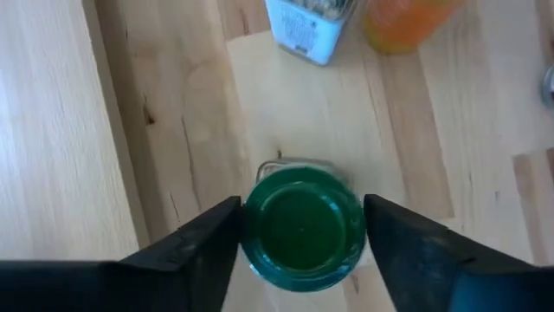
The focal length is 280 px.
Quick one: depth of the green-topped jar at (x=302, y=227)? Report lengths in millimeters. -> About 91 mm.
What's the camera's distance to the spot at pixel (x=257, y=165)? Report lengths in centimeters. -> Depth: 20.4 cm.
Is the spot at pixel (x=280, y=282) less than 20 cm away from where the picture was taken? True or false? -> True
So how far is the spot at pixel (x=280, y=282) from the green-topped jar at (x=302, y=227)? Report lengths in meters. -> Approximately 0.020 m.
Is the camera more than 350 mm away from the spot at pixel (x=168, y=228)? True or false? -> False
